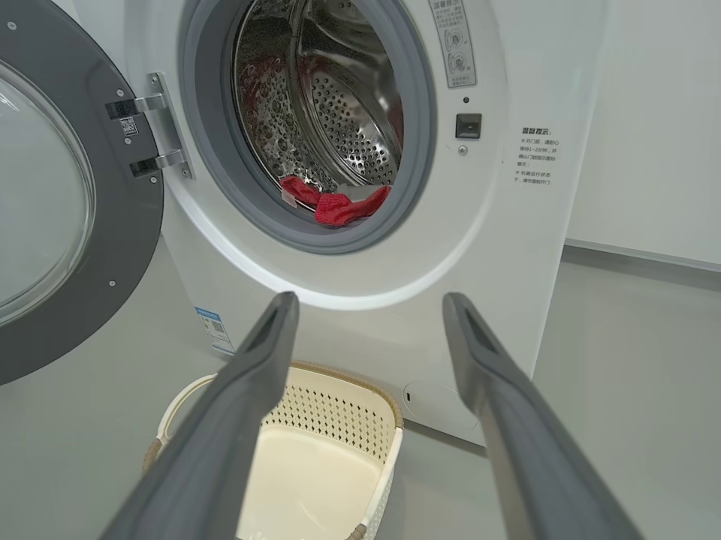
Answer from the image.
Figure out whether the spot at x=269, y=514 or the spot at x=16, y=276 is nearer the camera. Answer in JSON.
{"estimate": "spot at x=16, y=276"}
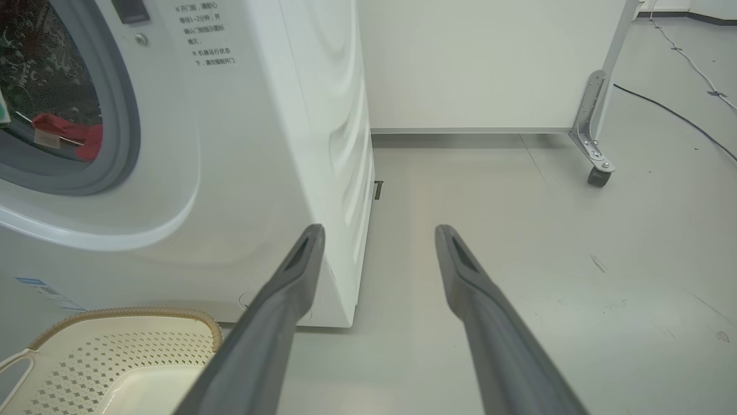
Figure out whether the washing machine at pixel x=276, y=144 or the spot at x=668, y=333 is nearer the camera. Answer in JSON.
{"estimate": "washing machine at pixel x=276, y=144"}
